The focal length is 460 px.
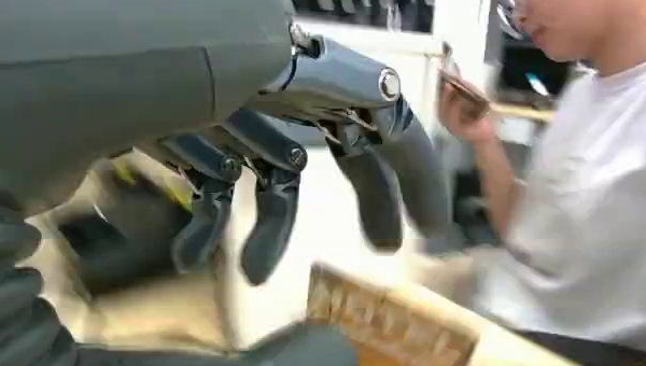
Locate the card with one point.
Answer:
(392, 348)

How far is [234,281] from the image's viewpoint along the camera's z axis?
1.030 ft

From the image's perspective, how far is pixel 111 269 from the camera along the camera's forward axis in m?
0.443

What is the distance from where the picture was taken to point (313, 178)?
328mm

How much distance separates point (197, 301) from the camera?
1.378 ft
